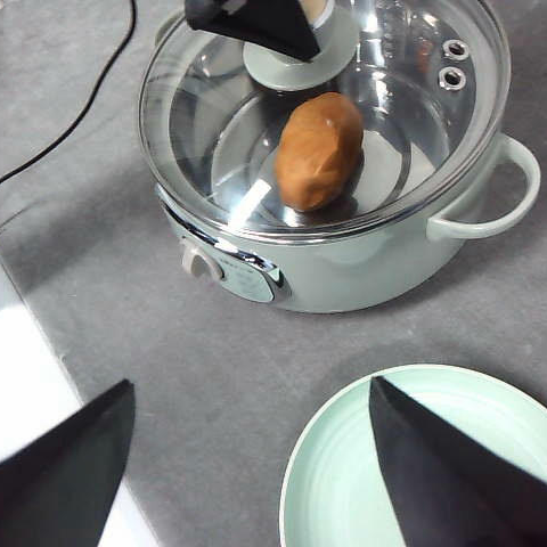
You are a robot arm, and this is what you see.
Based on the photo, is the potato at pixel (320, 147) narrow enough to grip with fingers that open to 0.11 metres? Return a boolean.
True
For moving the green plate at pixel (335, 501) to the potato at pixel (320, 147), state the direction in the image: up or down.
Up.
